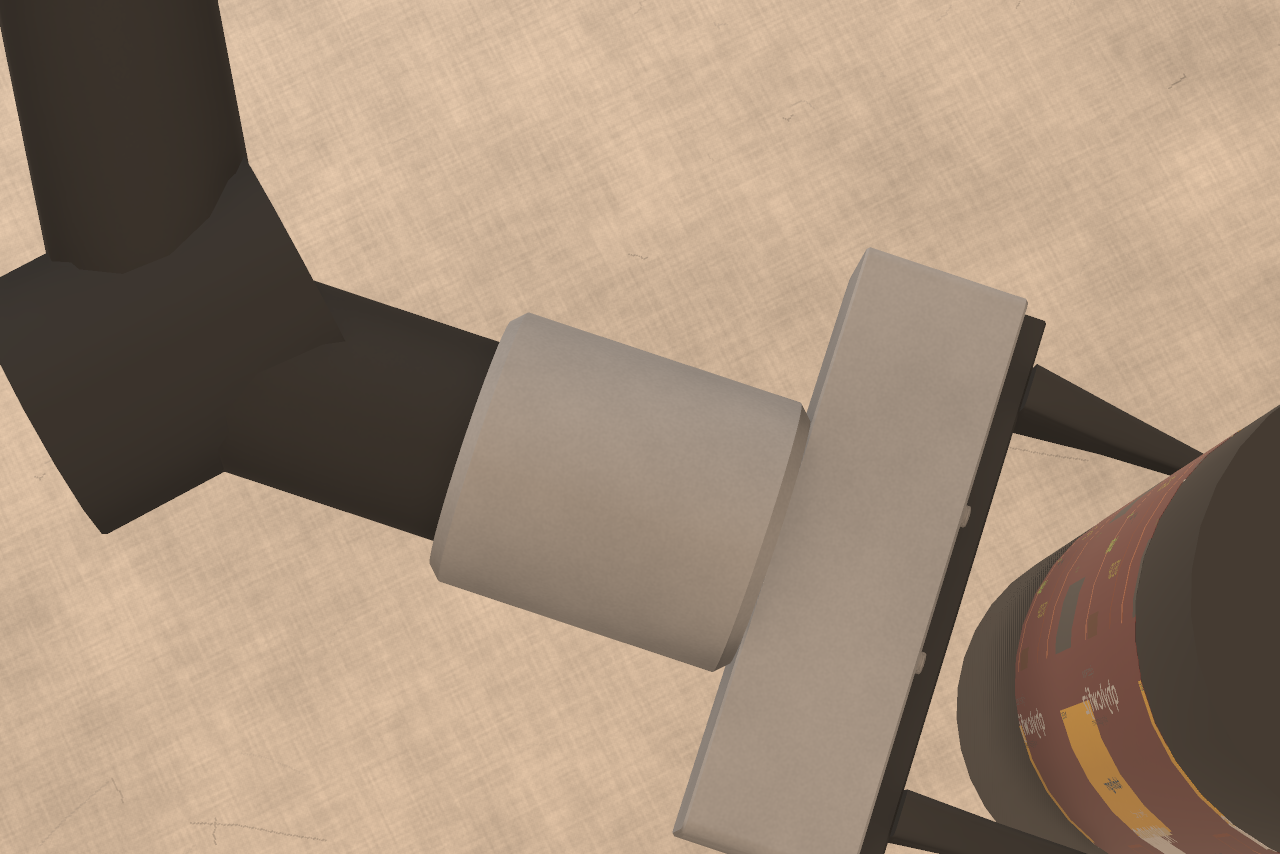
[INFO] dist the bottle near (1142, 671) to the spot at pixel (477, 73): 508 millimeters.
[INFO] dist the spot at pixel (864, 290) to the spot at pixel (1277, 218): 373 millimeters.
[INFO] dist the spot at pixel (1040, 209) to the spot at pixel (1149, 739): 458 millimeters.
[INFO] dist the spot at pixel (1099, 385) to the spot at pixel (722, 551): 373 millimeters.
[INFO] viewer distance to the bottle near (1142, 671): 498 millimeters.
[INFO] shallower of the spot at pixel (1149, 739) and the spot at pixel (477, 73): The spot at pixel (1149, 739).
